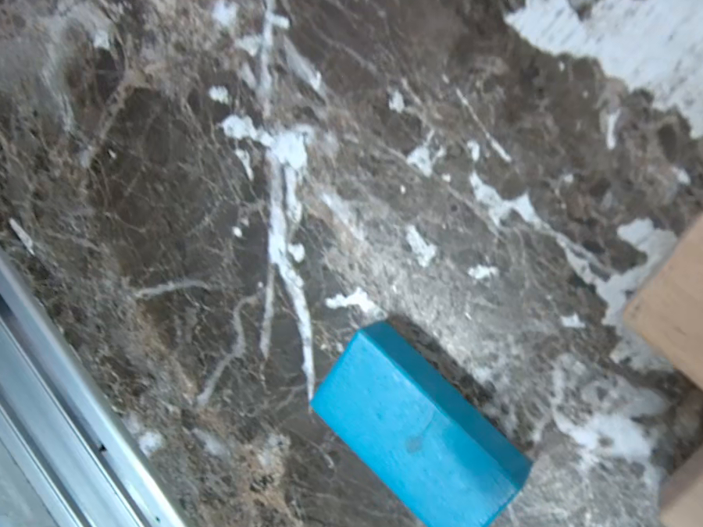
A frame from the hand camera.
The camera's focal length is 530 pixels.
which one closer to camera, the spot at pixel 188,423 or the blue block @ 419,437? the blue block @ 419,437
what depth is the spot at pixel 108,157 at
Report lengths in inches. 8.3 inches
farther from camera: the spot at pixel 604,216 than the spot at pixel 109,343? no
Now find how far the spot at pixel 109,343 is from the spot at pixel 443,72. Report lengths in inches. 6.1 inches
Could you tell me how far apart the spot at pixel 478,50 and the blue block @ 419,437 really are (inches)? 3.8 inches
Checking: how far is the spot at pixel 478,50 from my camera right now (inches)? 5.5 inches
